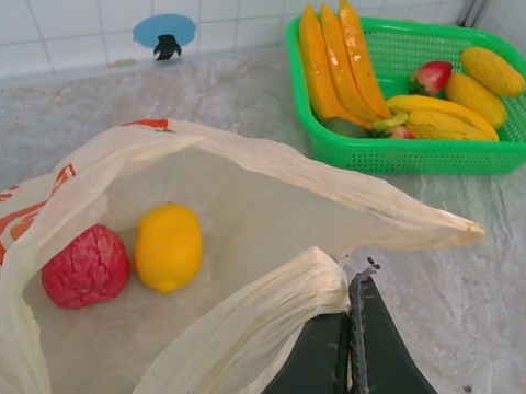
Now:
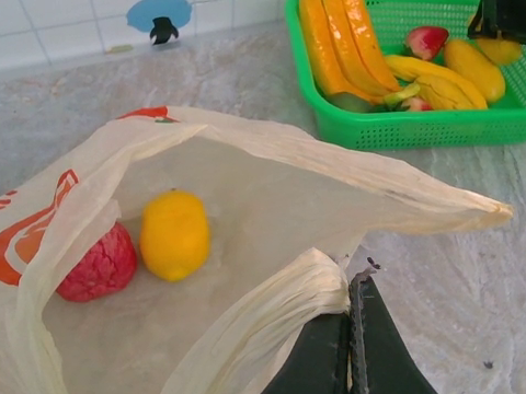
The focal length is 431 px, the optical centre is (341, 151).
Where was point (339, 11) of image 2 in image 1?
[337, 38]
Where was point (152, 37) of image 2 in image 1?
[156, 53]
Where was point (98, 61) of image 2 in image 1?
[101, 74]
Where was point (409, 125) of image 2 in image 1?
[398, 151]
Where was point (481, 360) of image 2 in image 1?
[461, 384]
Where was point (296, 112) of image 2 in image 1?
[291, 133]
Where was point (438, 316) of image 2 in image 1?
[421, 339]
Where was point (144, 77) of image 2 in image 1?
[145, 91]
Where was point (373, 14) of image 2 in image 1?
[369, 43]
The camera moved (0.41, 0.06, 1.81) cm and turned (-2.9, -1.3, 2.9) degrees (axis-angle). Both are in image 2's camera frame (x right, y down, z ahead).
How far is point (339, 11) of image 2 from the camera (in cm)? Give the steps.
Match in image 1: (337, 38)
Lens distortion: small
Corrected for the turn = (337, 38) rotated by (2.9, 1.3, -2.9) degrees = (340, 14)
Parallax in y = 14 - 11 = 3 px, too small to triangulate
Depth ~ 57.8 cm
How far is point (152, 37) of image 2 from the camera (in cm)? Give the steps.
Match in image 1: (156, 53)
Lens distortion: small
Corrected for the turn = (156, 53) rotated by (2.9, 1.3, -2.9) degrees = (160, 40)
Parallax in x = 160 - 152 = 8 px, too small to triangulate
Depth ~ 63.1 cm
